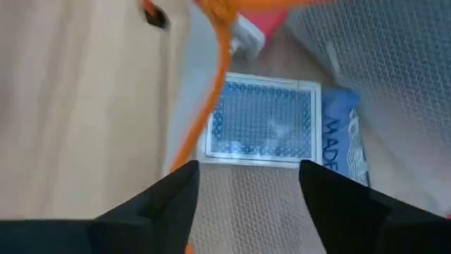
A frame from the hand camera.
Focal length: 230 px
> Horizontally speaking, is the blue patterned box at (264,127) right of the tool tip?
yep
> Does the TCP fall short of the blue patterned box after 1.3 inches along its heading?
yep
